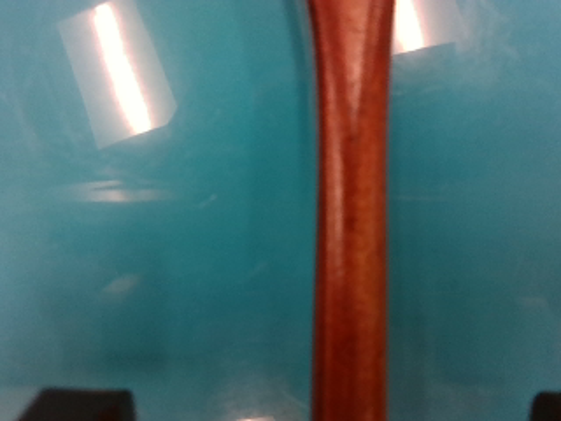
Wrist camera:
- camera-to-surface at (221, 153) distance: 2.8 inches
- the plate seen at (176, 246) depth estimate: 2.8 inches
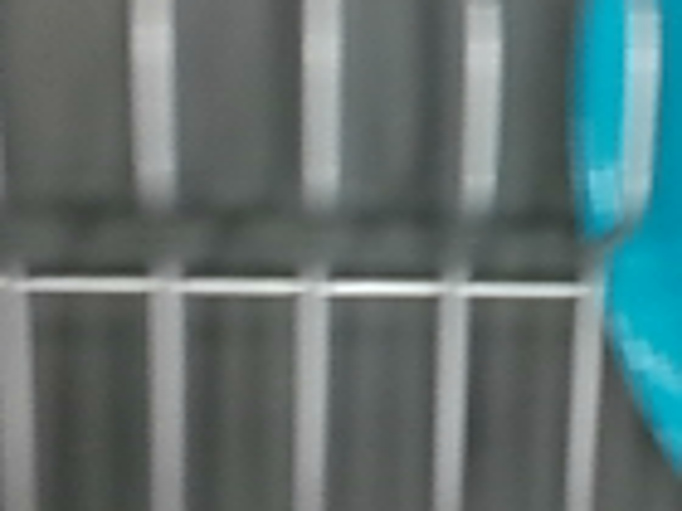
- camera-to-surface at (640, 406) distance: 13.8 inches
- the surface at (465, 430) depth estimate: 13.8 inches
